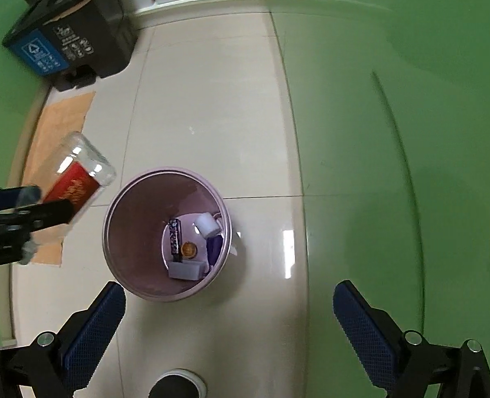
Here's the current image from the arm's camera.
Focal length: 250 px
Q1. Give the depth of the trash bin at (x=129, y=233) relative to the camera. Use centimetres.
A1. 43 centimetres

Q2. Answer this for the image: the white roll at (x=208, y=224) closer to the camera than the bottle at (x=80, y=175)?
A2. No

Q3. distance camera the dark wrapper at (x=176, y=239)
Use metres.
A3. 0.53 metres

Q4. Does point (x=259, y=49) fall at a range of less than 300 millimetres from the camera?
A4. No

